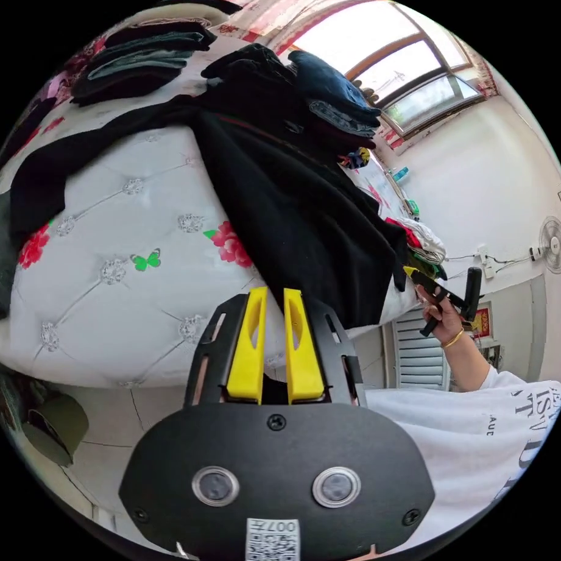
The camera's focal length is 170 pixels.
**how far away is the point at [304, 387] from the camera in this shot
In mm, please. Leave out the unit.**
61

**Could you tell me how far apart the point at [410, 333] and the point at [399, 267] really are? In mm, please. Leave out the unit.**
1591

**Is the point at [208, 162] nearer than 100 mm to the camera or not? (yes/no)**
No

**How far off is the point at [300, 377] from whoever took this picture? In mm, please. Leave out the unit.**
65

